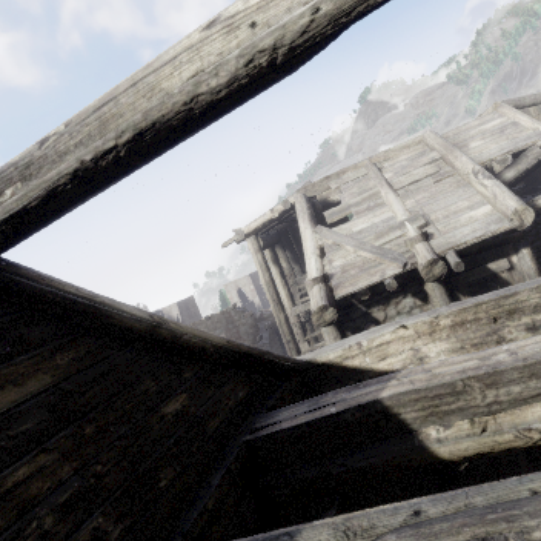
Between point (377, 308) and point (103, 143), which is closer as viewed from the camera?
point (103, 143)

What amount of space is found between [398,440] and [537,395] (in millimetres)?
1351

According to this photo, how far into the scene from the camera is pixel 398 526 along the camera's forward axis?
9.70 feet

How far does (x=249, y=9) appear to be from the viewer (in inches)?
94.0

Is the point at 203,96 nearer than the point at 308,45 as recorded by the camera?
No

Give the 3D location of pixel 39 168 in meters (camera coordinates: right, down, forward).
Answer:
(-1.33, -0.61, 3.04)

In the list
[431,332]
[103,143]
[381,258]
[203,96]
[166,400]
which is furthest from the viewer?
[381,258]

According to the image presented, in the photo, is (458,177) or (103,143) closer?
(103,143)

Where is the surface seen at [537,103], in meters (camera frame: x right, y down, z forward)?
(8.53, -5.35, 14.47)

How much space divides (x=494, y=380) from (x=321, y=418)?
1698 millimetres

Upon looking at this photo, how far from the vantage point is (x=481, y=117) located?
48.0 feet

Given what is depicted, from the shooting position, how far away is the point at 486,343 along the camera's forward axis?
261 inches

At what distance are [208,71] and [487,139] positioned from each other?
42.9 feet

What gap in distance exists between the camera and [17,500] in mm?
3279

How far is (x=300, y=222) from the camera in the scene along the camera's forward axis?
14.6 m

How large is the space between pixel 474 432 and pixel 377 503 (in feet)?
13.1

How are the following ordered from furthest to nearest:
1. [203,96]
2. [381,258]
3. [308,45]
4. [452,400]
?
1. [381,258]
2. [452,400]
3. [203,96]
4. [308,45]

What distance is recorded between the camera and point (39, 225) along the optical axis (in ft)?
11.1

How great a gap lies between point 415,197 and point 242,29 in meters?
11.0

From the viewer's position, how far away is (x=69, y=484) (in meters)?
3.62

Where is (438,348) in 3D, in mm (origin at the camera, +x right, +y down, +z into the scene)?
(2431, 1095, 6874)

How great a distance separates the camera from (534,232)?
1478 centimetres

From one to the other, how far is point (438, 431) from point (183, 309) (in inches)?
2614
